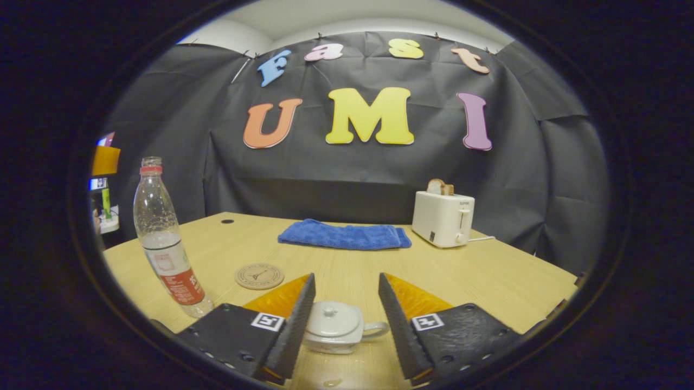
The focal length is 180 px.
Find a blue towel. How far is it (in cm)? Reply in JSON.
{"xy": [309, 232], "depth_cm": 53.3}
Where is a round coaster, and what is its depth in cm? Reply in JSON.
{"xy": [258, 277], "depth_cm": 27.5}
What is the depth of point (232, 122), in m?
0.811
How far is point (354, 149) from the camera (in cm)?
70.6
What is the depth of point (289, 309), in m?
0.088
